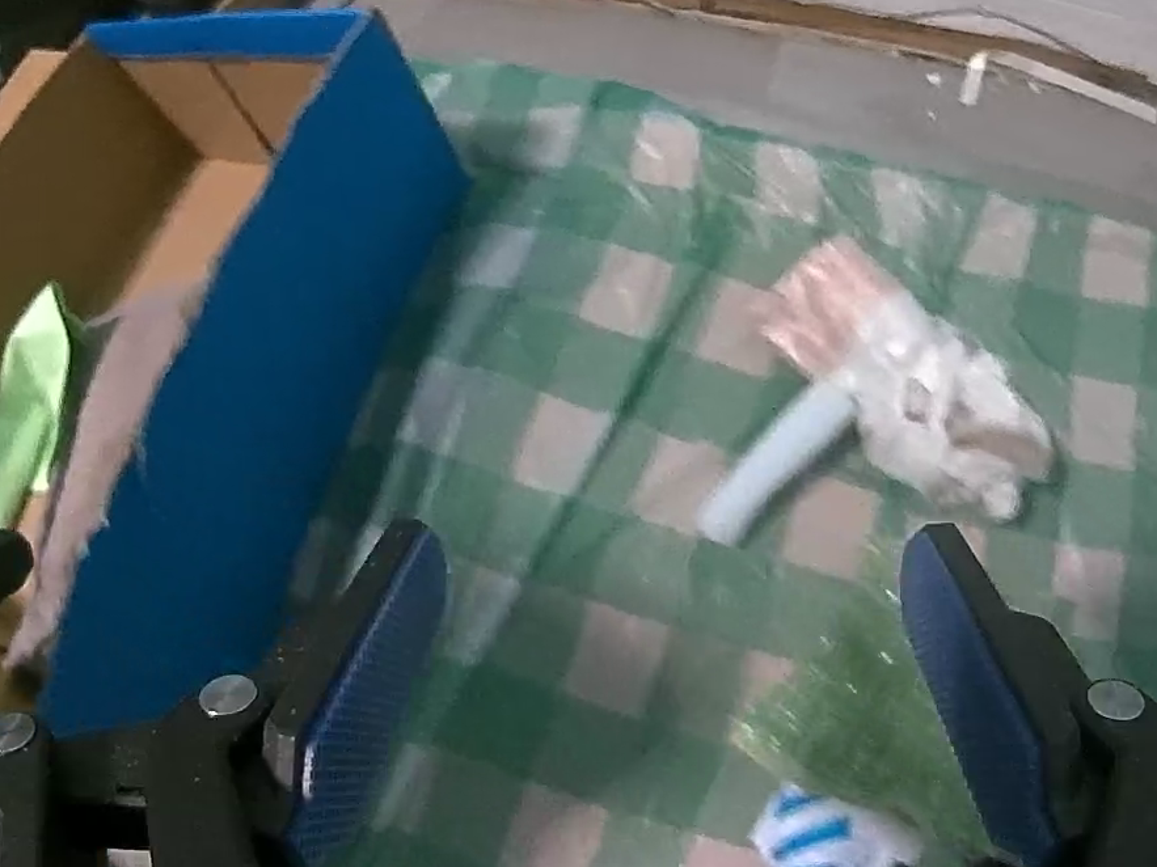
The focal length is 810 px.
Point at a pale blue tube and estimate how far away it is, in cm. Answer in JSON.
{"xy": [785, 455], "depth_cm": 27.4}
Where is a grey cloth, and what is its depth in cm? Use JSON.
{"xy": [104, 428], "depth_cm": 28.4}
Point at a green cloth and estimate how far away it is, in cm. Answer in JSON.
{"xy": [25, 389], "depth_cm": 32.0}
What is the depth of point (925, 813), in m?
0.19
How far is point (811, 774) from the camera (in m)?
0.19
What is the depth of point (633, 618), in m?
0.27
